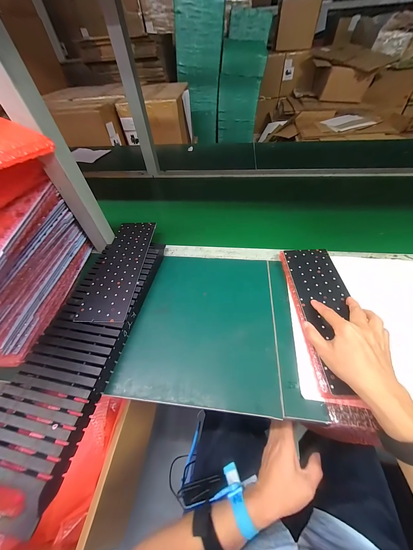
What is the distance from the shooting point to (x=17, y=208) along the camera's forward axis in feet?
1.038

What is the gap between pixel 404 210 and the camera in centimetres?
77.7

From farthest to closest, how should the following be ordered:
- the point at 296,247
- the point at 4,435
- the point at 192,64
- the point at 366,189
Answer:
the point at 192,64, the point at 296,247, the point at 366,189, the point at 4,435

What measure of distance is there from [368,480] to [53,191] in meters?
0.825

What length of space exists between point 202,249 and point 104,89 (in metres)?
1.842

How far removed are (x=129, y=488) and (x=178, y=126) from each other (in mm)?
1673

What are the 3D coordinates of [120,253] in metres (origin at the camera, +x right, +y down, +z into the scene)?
(-0.196, -0.050, 0.451)

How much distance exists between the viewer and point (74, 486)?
0.586 m

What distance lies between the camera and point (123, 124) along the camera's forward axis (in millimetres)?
1203

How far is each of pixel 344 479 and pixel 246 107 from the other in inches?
102.82

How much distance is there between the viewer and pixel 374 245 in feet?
2.869

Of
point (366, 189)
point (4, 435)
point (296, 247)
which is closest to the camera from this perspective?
point (4, 435)

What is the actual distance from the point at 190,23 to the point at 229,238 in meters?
1.943

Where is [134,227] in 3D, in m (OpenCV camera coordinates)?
(-0.187, -0.124, 0.511)

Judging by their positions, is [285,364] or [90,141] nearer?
[285,364]

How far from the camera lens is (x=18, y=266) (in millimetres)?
310

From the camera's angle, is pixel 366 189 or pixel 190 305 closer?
pixel 190 305

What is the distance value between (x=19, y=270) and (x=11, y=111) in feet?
0.788

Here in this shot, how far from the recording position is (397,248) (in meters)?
0.846

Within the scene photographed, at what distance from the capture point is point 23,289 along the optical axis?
1.113 feet

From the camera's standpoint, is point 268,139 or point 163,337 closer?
point 163,337

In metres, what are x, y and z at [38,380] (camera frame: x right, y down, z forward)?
(-0.258, 0.162, 0.301)

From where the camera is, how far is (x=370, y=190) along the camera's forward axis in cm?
77.3
